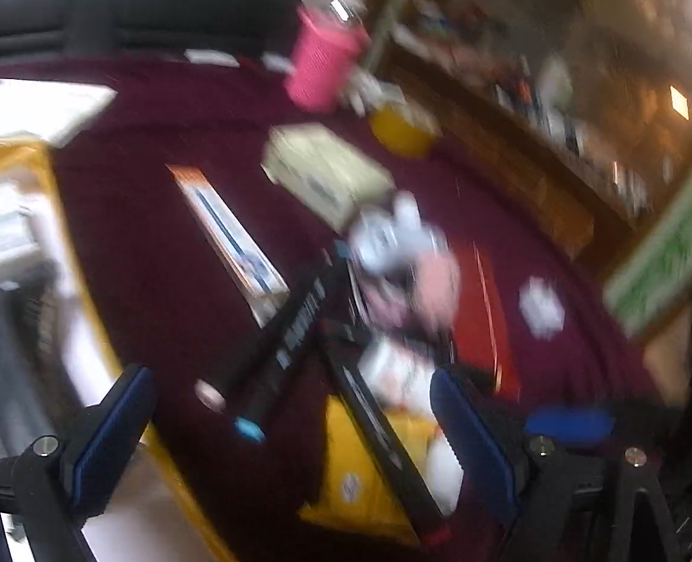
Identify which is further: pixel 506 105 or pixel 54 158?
pixel 506 105

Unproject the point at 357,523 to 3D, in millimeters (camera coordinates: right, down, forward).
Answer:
(10, 118, 154)

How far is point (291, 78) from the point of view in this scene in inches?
19.85

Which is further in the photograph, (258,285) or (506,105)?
(506,105)

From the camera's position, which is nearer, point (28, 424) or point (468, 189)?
point (28, 424)

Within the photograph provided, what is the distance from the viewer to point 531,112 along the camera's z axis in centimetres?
102.7

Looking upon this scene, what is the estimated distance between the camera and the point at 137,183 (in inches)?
10.49

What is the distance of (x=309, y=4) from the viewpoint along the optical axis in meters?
1.47

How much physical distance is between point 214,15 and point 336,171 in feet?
4.20

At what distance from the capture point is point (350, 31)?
441 mm

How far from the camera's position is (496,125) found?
108.8 centimetres

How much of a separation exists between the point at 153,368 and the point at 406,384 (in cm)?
14.2

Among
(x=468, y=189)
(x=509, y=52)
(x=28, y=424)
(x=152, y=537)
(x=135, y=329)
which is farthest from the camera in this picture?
(x=509, y=52)

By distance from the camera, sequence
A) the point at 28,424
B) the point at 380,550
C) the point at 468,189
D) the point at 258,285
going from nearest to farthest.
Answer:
1. the point at 28,424
2. the point at 380,550
3. the point at 258,285
4. the point at 468,189

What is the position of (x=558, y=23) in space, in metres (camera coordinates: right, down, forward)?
(0.850, -0.934, 0.980)

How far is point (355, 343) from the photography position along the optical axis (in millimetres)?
228

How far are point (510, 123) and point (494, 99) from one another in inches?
4.53

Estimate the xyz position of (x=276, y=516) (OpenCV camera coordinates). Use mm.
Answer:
(-30, 116, 154)

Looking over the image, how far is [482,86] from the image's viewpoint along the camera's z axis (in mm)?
1126

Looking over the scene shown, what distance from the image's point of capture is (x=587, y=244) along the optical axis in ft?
3.21

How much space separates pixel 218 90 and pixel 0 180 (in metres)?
0.36

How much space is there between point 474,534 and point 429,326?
0.14 metres

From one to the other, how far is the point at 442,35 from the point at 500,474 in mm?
1481
